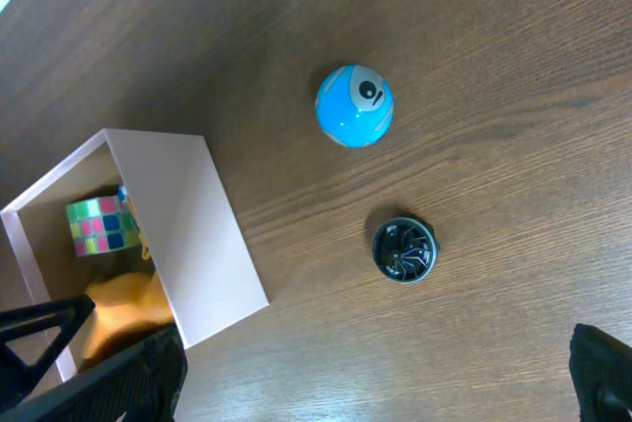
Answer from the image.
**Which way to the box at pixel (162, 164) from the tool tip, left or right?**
left

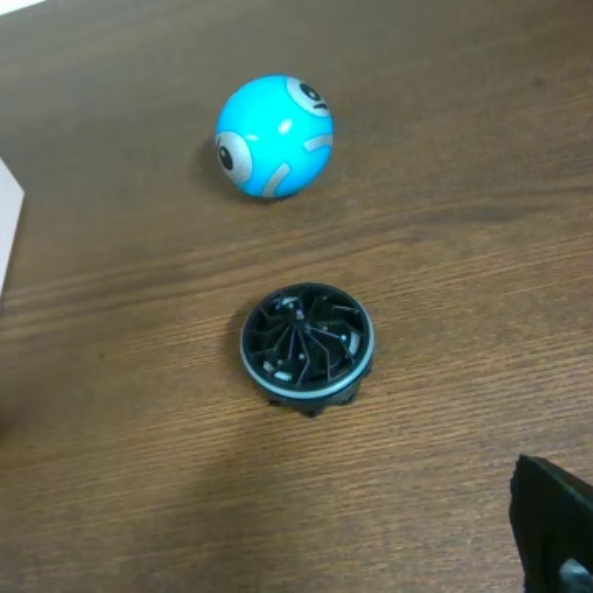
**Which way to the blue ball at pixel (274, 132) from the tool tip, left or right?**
right

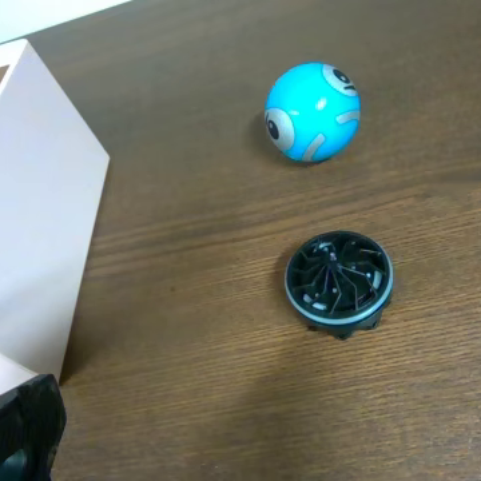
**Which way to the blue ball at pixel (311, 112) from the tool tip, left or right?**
right

